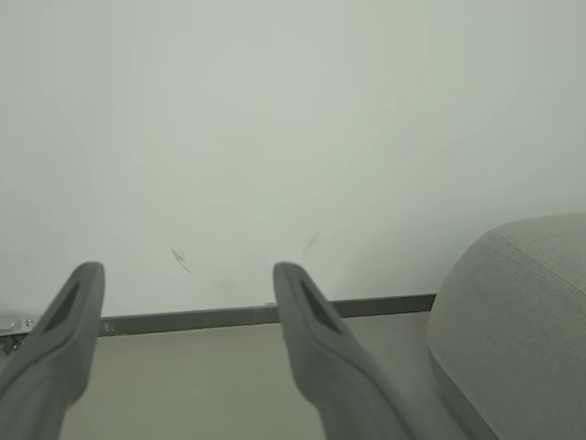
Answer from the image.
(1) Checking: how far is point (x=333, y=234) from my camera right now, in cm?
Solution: Its depth is about 90.7 centimeters.
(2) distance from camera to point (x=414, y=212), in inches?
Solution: About 36.8 inches.
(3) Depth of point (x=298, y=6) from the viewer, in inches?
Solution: I'd say 27.1 inches.
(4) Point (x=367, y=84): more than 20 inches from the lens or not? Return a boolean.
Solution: true
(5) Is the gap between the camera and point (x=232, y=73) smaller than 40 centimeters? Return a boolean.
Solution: false
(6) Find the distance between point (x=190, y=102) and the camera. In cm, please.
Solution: 70.8 centimeters.
